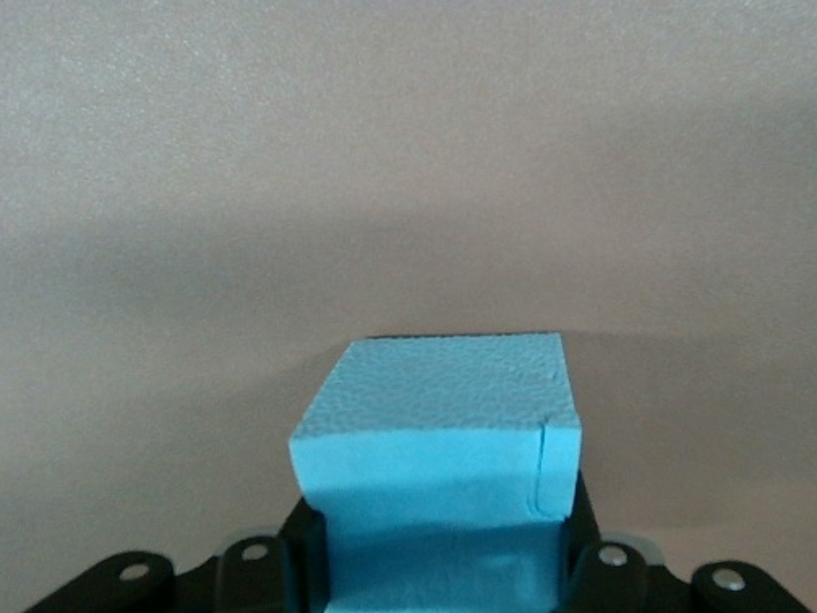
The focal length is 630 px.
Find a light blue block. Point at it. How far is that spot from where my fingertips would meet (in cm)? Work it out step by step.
Where the fingertips would meet: pixel (450, 518), depth ≈ 16.4 cm
Light blue block: pixel (436, 443), depth ≈ 12.6 cm
Ahead = object depth - fingertip depth = 12.6 - 16.4 = -3.8 cm
Right of the fingertips ≈ 0.0 cm
Down from the fingertips ≈ -3.0 cm
Distance = sqrt(ahead^2 + right^2 + down^2) = sqrt((-3.8)^2 + 0.0^2 + (-3.0)^2) = 4.8 cm
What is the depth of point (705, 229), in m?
0.169
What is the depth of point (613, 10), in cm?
15.5
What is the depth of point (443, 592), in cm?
13.4
